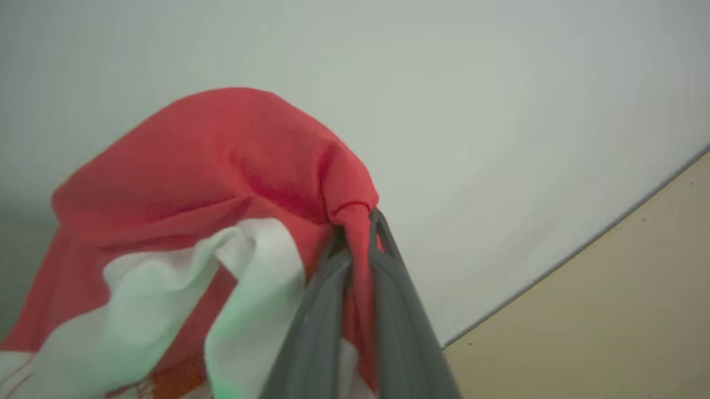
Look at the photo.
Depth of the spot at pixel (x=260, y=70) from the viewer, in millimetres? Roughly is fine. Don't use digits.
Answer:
four hundred eleven millimetres
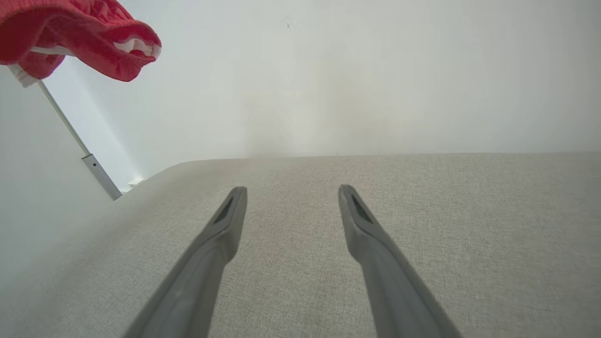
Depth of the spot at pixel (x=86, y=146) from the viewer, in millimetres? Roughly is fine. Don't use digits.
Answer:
nine hundred fourteen millimetres
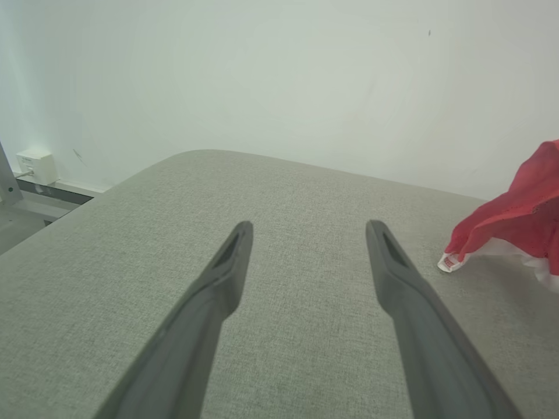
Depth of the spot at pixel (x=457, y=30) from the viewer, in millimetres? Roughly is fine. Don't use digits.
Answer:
four hundred eighty-five millimetres
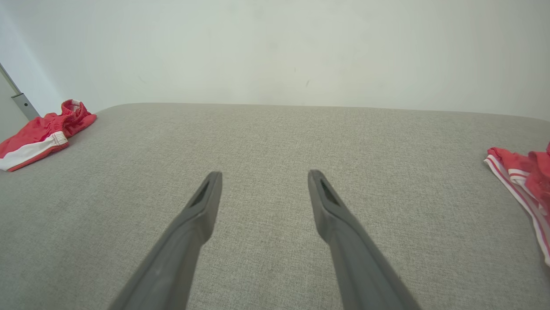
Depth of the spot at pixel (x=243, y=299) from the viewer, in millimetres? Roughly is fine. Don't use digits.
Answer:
one hundred sixty-two millimetres
